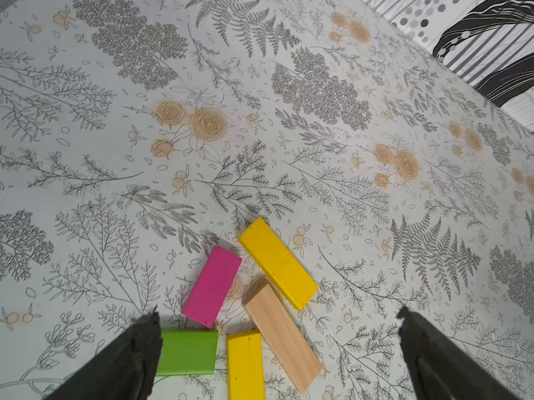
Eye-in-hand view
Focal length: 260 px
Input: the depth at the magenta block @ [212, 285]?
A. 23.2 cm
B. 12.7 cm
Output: A.
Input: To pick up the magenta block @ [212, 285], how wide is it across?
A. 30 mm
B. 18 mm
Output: A.
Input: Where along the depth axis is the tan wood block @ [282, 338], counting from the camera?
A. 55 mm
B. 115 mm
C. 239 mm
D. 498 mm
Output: C.
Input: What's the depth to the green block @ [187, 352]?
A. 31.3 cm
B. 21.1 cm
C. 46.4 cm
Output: B.
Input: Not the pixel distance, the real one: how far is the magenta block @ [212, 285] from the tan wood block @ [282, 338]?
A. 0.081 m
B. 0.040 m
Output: A.
